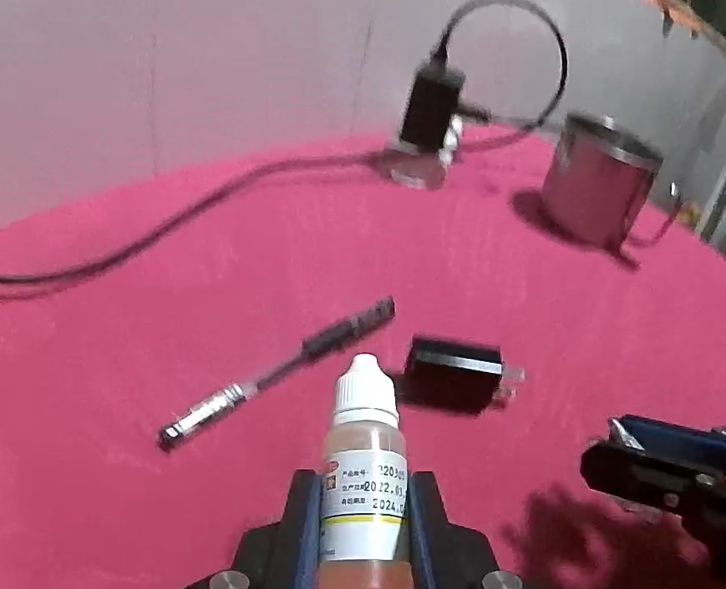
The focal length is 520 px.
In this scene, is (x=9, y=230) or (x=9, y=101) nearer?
(x=9, y=101)

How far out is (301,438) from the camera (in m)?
0.215

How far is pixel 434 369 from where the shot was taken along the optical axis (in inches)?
9.00

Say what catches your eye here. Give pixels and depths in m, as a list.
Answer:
- small dropper bottle [364,471]: 0.106 m
- black plug adapter [454,367]: 0.227 m
- black pen [275,371]: 0.236 m
- pink tablecloth [200,288]: 0.281 m

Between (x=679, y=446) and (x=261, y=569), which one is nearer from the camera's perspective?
(x=261, y=569)

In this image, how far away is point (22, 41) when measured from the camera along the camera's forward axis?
0.246 m

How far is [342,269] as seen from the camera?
1.036ft

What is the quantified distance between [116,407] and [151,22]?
0.260 m

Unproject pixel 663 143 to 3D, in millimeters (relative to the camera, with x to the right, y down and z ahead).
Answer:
(736, -398, 1080)

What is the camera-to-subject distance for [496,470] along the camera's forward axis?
0.716 ft

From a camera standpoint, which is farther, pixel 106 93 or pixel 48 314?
pixel 106 93

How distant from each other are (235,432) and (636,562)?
19.3 centimetres

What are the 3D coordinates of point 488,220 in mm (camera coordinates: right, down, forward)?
(99, -60, 398)

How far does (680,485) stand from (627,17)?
0.803 metres

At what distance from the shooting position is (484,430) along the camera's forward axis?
0.236 meters

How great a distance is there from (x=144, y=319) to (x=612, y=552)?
25.9 cm

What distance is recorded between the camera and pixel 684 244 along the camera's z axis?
1.475ft

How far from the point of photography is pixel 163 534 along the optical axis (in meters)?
0.168
